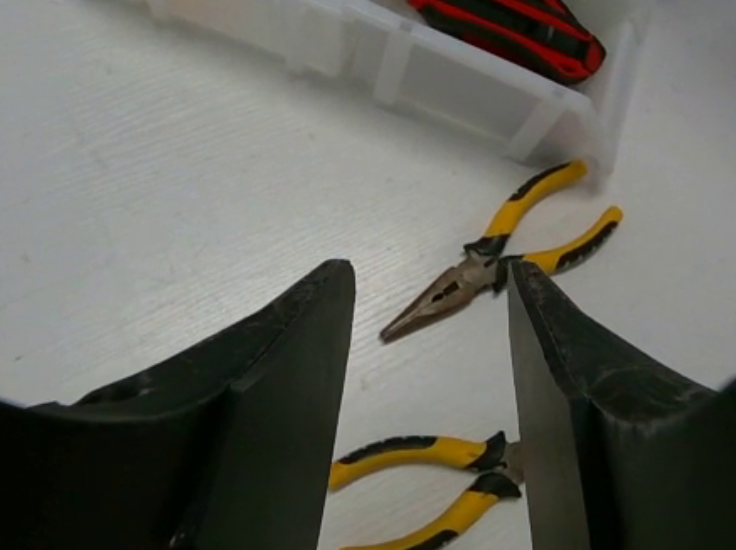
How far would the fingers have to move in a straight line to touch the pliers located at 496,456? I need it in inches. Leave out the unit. 8.9
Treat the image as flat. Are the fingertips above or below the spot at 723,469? above
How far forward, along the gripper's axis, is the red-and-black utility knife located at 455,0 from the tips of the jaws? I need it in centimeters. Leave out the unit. 24.2
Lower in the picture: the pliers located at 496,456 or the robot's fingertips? the pliers located at 496,456
